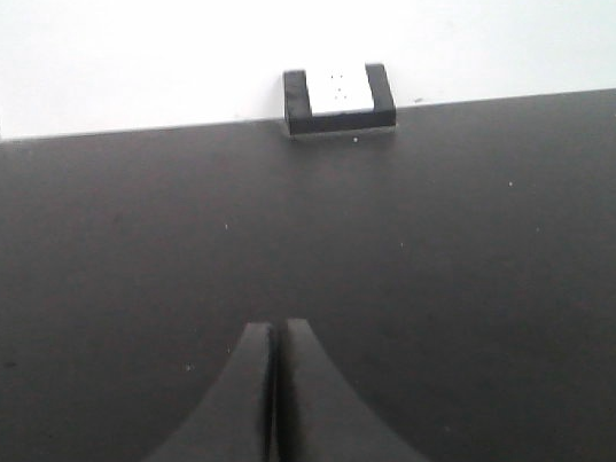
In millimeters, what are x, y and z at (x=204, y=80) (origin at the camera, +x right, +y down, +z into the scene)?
(-151, -220, 816)

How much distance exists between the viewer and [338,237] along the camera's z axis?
0.519 meters

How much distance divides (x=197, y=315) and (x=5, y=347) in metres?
0.137

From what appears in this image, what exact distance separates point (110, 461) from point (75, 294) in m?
0.183

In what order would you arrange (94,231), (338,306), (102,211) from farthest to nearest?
(102,211)
(94,231)
(338,306)

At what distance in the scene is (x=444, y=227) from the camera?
526mm

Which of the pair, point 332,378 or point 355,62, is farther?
point 355,62

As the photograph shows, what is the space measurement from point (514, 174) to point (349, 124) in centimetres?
23.9

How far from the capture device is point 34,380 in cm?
36.5

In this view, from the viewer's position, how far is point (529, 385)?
348 millimetres

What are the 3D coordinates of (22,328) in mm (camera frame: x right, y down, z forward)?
(-213, 73, 414)

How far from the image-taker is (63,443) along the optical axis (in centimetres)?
31.9

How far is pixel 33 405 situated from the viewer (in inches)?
13.62

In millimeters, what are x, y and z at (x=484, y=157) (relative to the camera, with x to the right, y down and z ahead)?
(205, -86, 672)

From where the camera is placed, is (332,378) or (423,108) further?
(423,108)

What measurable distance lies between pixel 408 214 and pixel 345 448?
491 millimetres

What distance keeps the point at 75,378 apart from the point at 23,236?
0.240m

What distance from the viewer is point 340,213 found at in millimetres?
562

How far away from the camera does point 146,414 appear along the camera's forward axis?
336 mm

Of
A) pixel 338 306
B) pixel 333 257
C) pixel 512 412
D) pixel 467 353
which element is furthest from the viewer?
pixel 333 257

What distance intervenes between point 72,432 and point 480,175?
18.78 inches

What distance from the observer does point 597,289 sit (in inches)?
17.04

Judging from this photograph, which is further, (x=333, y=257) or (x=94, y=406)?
(x=333, y=257)
